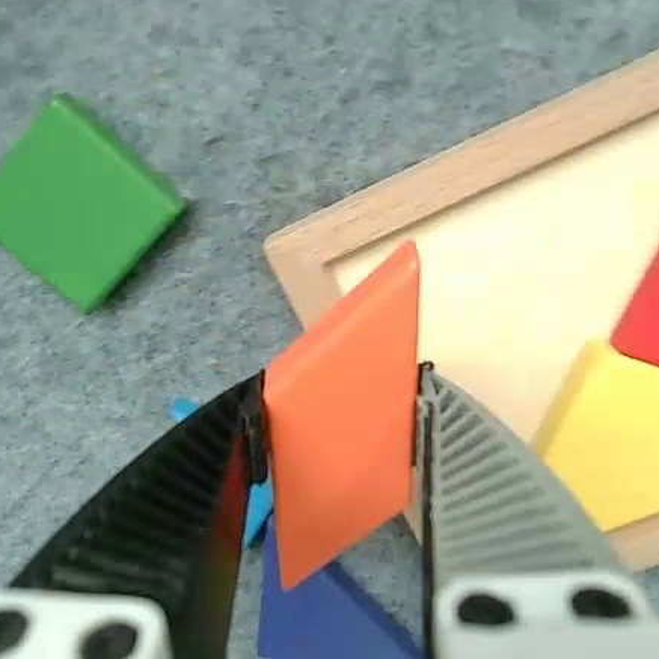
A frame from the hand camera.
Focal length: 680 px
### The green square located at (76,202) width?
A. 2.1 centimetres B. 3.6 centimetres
B

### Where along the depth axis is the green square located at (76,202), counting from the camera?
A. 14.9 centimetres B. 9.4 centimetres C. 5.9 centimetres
A

